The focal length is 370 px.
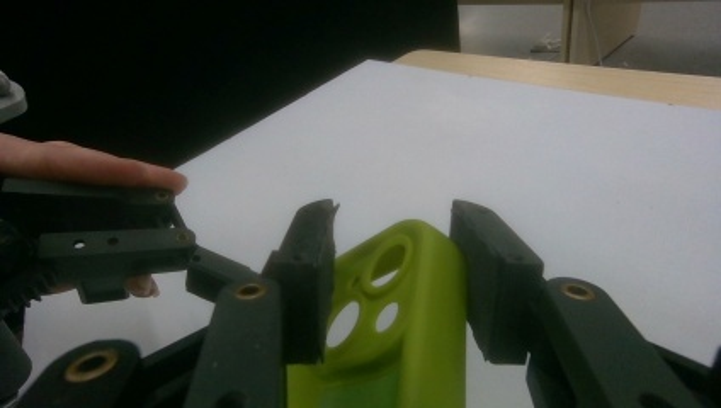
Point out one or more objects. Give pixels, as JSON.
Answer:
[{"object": "case", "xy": [407, 357]}]

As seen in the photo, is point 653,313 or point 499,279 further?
point 653,313

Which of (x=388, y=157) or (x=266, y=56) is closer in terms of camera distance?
(x=388, y=157)

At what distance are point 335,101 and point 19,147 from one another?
38.2 centimetres

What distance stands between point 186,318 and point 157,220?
0.462 feet

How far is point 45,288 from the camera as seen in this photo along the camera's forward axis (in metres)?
0.128

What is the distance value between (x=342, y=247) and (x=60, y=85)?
2.365 ft

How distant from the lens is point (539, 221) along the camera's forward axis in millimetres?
245

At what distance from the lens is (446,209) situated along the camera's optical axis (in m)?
0.277

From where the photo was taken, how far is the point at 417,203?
292 millimetres

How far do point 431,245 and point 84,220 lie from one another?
129 millimetres

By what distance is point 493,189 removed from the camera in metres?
0.280

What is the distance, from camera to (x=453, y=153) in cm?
33.0

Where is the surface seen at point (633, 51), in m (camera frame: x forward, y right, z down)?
(1.655, 1.233, -0.690)

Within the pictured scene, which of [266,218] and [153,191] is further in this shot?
[266,218]

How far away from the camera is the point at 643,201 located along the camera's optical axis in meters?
0.235

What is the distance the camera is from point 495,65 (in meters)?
0.482

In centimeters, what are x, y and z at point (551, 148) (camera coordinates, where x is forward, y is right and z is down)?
(29.9, 15.6, -4.5)
